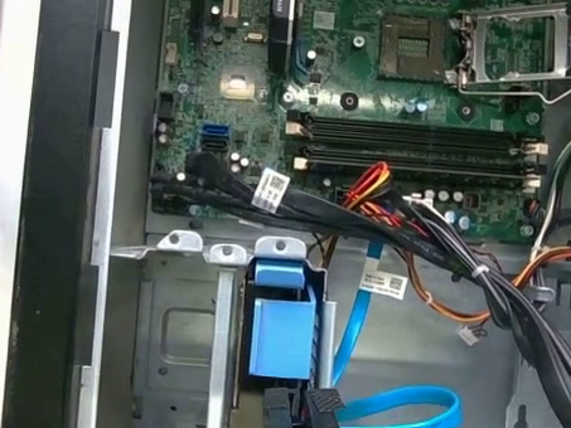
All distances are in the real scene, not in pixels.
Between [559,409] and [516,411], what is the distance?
6.7 centimetres

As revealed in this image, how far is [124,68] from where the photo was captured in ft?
0.535

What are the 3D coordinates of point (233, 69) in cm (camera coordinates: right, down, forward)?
(-3.3, -9.1, 31.7)

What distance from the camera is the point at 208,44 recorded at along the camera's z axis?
317mm

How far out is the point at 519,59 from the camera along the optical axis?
0.327 metres

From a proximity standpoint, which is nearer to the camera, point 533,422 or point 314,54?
point 533,422

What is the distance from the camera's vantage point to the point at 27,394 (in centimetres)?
14.8

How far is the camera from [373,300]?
33.2 centimetres

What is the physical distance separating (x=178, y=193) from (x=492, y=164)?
0.192 metres

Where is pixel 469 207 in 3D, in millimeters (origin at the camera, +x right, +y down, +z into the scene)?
(114, -4, 315)

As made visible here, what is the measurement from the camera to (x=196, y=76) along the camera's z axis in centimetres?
31.5

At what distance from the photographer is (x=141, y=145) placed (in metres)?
0.283

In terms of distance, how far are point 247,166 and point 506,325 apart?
0.170 m

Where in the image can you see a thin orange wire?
(458, 316)

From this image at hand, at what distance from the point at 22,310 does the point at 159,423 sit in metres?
0.196

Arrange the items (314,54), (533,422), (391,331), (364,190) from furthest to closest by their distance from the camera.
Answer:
(391,331) > (314,54) > (533,422) > (364,190)

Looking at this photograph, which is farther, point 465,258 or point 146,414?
point 146,414

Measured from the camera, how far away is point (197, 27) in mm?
314
